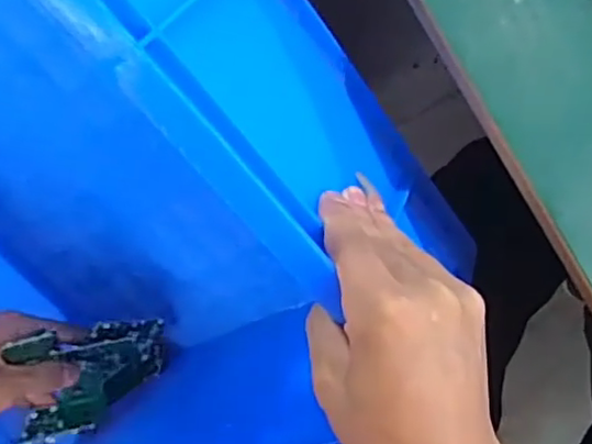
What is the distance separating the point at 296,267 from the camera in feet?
1.003

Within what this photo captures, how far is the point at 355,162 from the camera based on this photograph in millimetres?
372

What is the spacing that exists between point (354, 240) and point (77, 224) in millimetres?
320

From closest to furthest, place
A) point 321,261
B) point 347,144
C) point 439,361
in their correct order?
1. point 439,361
2. point 321,261
3. point 347,144

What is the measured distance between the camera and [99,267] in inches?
22.37

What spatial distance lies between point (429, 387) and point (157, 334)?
14.21 inches

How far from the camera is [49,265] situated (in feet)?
1.917

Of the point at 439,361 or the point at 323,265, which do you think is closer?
the point at 439,361

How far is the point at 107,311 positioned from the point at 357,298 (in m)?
0.374

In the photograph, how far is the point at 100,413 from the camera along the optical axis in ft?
1.888

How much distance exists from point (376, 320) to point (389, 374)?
0.074 feet

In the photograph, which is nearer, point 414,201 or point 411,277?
point 411,277

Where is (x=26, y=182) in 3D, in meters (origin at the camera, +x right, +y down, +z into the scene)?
(-0.193, -0.027, 0.551)

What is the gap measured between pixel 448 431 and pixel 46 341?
1.063 feet

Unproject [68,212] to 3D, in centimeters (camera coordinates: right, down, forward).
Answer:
(-16.6, -0.5, 55.3)

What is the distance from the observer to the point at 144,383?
60.0cm

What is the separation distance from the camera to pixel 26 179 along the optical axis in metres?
0.549

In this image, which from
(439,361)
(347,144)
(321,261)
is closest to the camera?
(439,361)

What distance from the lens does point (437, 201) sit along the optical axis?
16.19 inches

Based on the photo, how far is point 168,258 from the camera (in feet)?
1.801

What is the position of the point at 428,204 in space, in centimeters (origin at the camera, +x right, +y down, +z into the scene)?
(8.1, -1.0, 40.8)

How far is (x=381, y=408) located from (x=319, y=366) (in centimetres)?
4.1

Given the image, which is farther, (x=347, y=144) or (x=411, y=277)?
(x=347, y=144)
